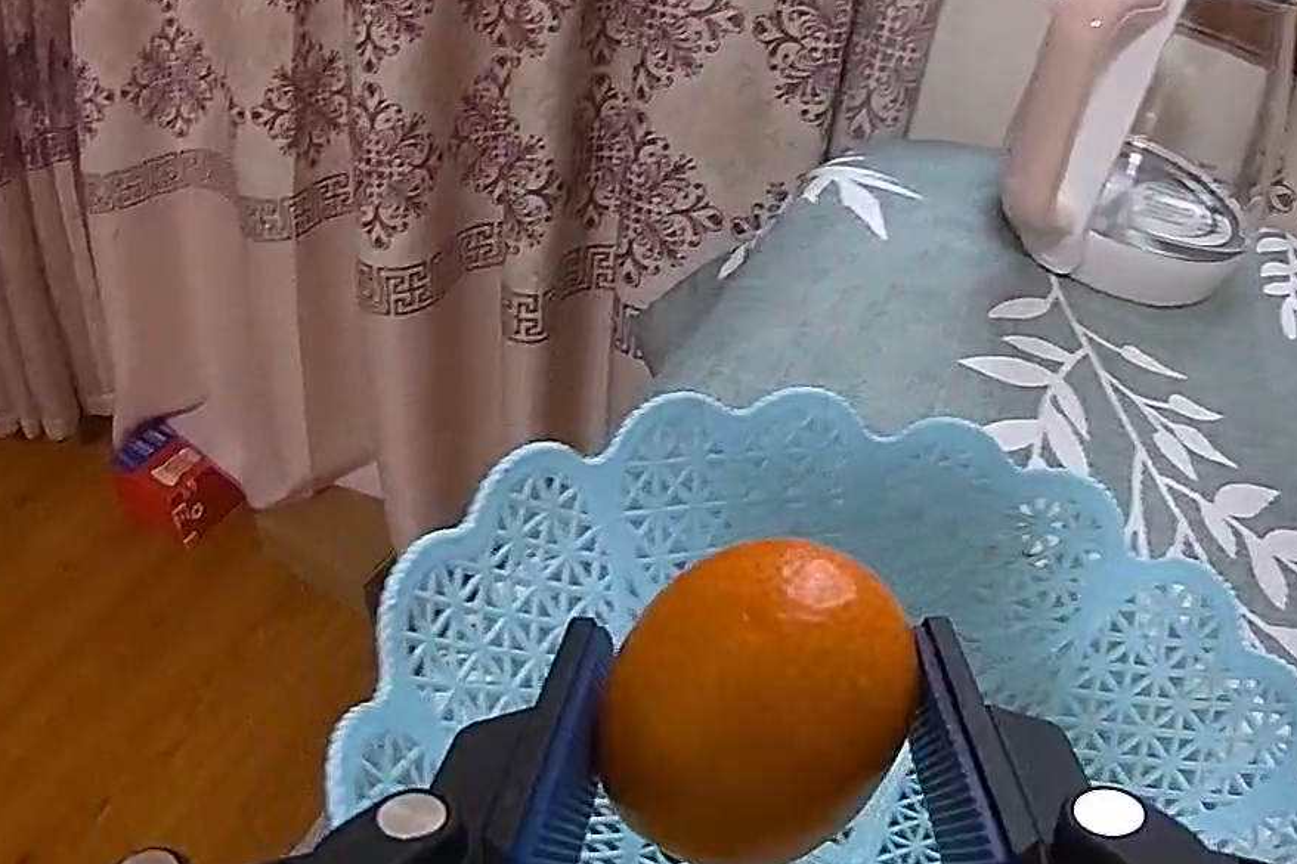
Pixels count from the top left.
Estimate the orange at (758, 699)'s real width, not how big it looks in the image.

approximately 3 cm

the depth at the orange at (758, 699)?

approximately 10 cm

